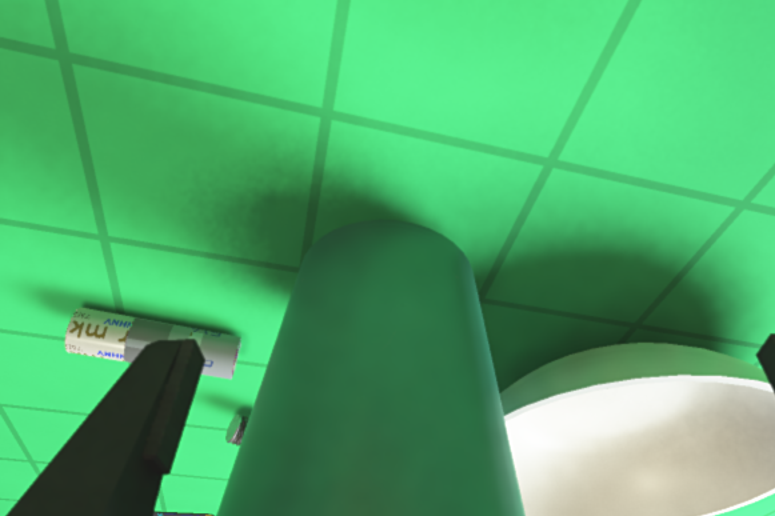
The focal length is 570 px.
The bowl at (646, 438) is how far from the camera? A rough figure will do.
That's 242 mm.
Q: lateral offset of the bowl at (646, 438) from the end effector's fingertips. A rough figure will do.
It's 83 mm right.
Going 70 mm along the direction the fingers point: short of the battery at (138, 332) still? (yes/no)
No.
Is point (668, 180) at a distance of less than 50 mm from the tips of the gripper fingers? (yes/no)
No.
What lateral correction lines the TCP up with the cup at (375, 436)? A rough figure will do.
I'd say 20 mm left.
Would a 20 mm advance of the TCP along its approach vector fall short of point (644, 508)? (yes/no)
Yes.
left or right for the battery at (138, 332)
My answer: left.
Before grasping point (644, 508), does the gripper need to go left? (yes/no)
No.
